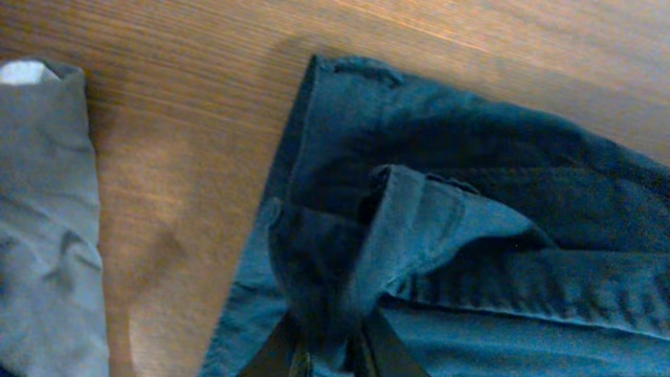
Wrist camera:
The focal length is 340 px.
Q: How much approach distance remains between the fingertips and the garment at pixel x=52, y=302?
A: 4.7 cm
Q: How far left or right should I steer the arm to line up with the garment at pixel x=52, y=302?
A: Left 13.2 cm
